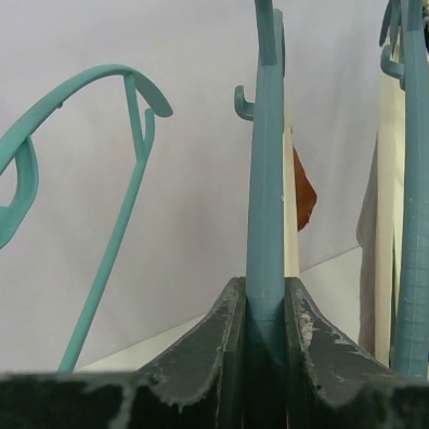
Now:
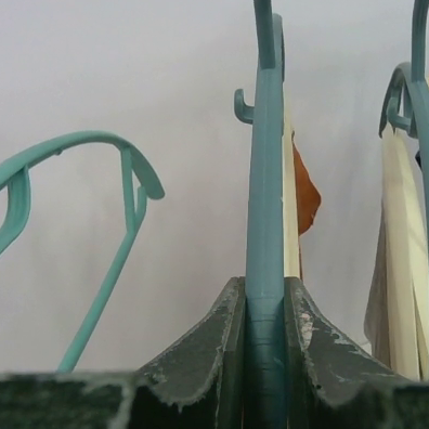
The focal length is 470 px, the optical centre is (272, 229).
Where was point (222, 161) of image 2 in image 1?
[214, 80]
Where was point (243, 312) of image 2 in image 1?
on the gripper
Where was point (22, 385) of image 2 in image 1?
on the gripper
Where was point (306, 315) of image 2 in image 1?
on the gripper
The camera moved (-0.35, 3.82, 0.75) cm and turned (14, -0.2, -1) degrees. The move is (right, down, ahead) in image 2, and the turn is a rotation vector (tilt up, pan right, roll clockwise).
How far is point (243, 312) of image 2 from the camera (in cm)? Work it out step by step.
Same point in image 1: it moves with the camera, so can't triangulate
Depth by eye ≈ 11.7 cm
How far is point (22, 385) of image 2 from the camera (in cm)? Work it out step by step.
Same point in image 1: it moves with the camera, so can't triangulate
Depth by eye ≈ 3.4 cm
